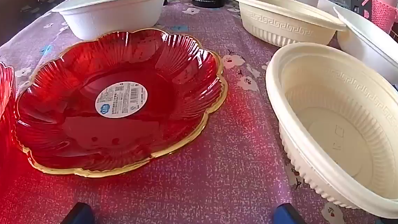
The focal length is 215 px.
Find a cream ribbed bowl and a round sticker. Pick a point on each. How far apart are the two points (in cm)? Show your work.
Cream ribbed bowl: at (348, 126), depth: about 14.9 cm
Round sticker: at (118, 106), depth: about 16.0 cm
Offset across the image: about 19.7 cm
Depth offset = 16.0 - 14.9 = 1.1 cm
Total distance = sqrt(offset across the image^2 + depth offset^2) = sqrt(19.7^2 + 1.1^2) = 19.7 cm
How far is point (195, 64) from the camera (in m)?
0.158
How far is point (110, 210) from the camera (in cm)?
11.2
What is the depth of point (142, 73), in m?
0.184
